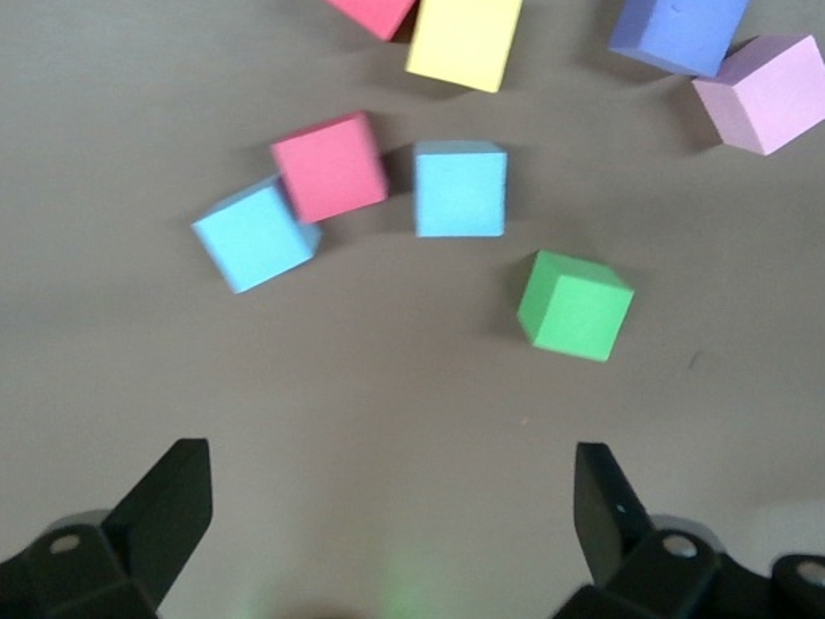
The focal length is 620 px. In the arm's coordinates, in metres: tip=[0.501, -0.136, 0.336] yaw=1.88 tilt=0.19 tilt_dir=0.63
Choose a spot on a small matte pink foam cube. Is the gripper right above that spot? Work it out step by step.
Small matte pink foam cube: at (771, 91)
Spot straight below the gripper: (391, 207)
Offset right in the image ≈ 0.267 m
Offset up in the image ≈ 0.086 m
Image right, in the arm's axes = (cos(yaw), sin(yaw)) = (cos(1.88), sin(1.88)) = (-0.304, 0.953)
Image up, in the arm's axes = (-sin(yaw), cos(yaw)) = (-0.953, -0.304)
Move = offset right × image right + offset up × image up = 0.267 × (-0.304, 0.953) + 0.086 × (-0.953, -0.304) = (-0.163, 0.228) m
New position = tip + move = (0.501, -0.136) + (-0.163, 0.228) = (0.338, 0.092) m
Distance to move = √((-0.163)² + 0.228²) = 0.280 m
Lined up (within 0.02 m)? 0.280 ≥ 0.02, so no
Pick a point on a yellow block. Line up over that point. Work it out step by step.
Yellow block: at (466, 21)
Spot straight below the gripper: (391, 207)
Offset right in the image ≈ 0.054 m
Offset up in the image ≈ 0.135 m
Image right, in the arm's axes = (cos(yaw), sin(yaw)) = (cos(1.88), sin(1.88)) = (-0.304, 0.953)
Image up, in the arm's axes = (-sin(yaw), cos(yaw)) = (-0.953, -0.304)
Move = offset right × image right + offset up × image up = 0.054 × (-0.304, 0.953) + 0.135 × (-0.953, -0.304) = (-0.145, 0.010) m
New position = tip + move = (0.501, -0.136) + (-0.145, 0.010) = (0.356, -0.126) m
Distance to move = √((-0.145)² + 0.010²) = 0.145 m
Already lined up (within 0.02 m)? 0.145 ≥ 0.02, so no
